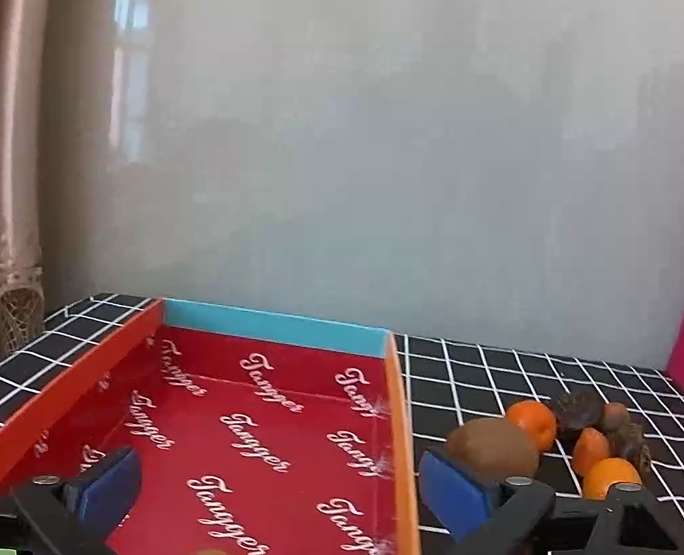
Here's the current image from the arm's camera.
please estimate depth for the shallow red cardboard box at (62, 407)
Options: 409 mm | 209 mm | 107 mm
209 mm
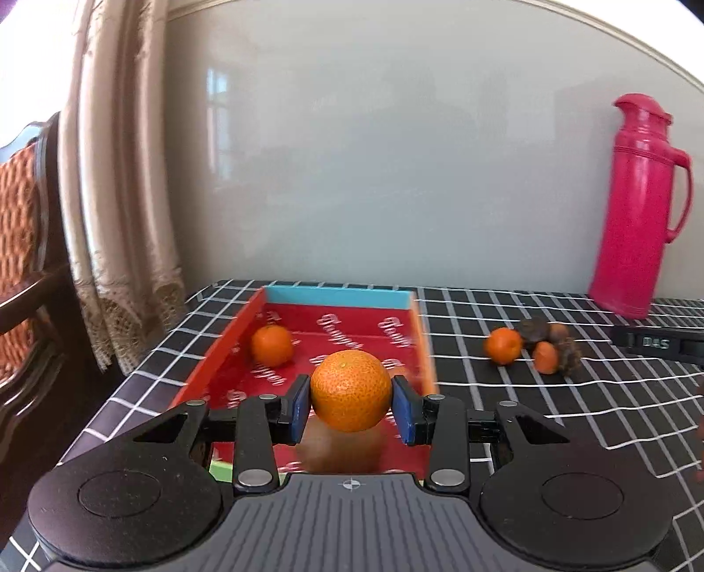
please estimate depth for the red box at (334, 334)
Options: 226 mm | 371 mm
371 mm
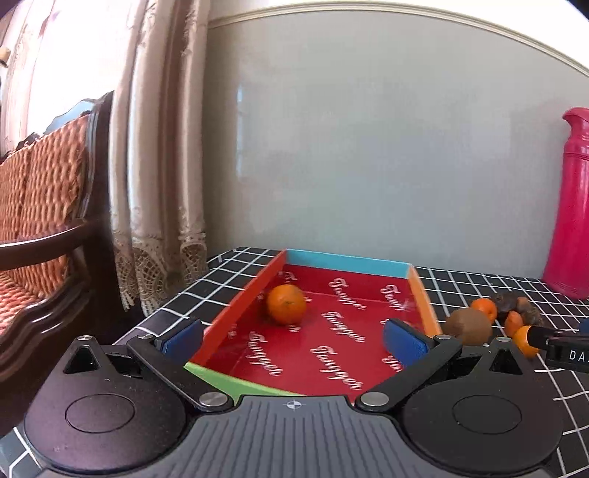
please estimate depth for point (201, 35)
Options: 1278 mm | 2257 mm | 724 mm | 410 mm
410 mm
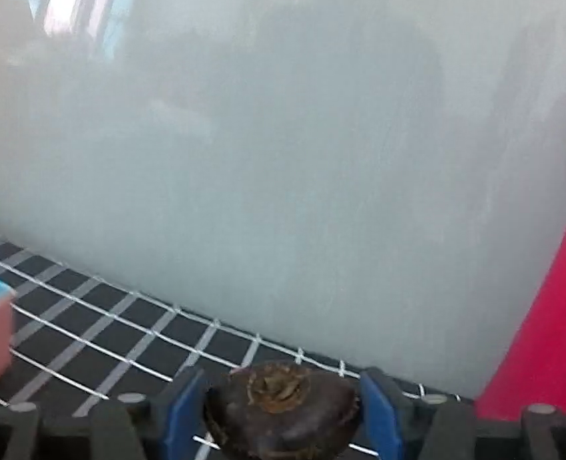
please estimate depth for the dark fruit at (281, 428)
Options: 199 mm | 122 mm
122 mm
